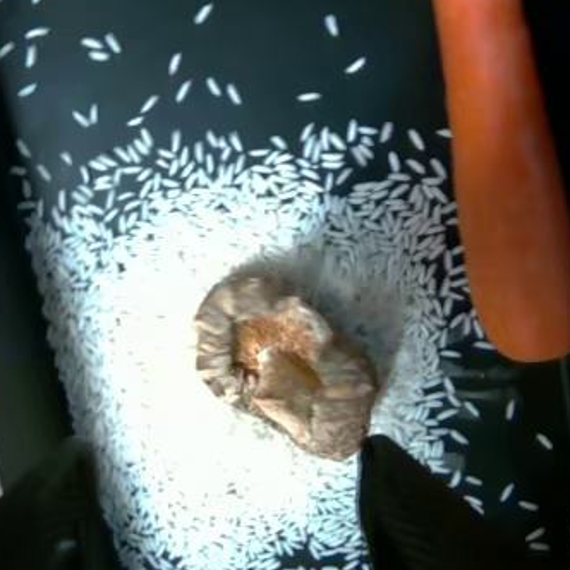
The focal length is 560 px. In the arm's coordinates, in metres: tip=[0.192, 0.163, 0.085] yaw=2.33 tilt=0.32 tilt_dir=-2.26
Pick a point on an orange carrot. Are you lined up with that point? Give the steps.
Orange carrot: at (515, 217)
Spot straight below the gripper: (233, 345)
Error right in the picture: about 0.077 m
Error up in the picture: about 0.040 m
Picture right, in the arm's axes = (cos(yaw), sin(yaw)) = (cos(2.33), sin(2.33)) = (-0.688, 0.725)
Picture up, in the arm's axes = (-sin(yaw), cos(yaw)) = (-0.725, -0.688)
Move = error right * picture right + error up * picture up = 0.077 * (-0.688, 0.725) + 0.040 * (-0.725, -0.688) = (-0.082, 0.028) m
Target = tip + move = (0.192, 0.163) + (-0.082, 0.028) = (0.110, 0.191) m
Length of the move = sqrt((-0.082)^2 + 0.028^2) = 0.087 m
Lined up (within 0.02 m)? 0.087 >= 0.02, so no
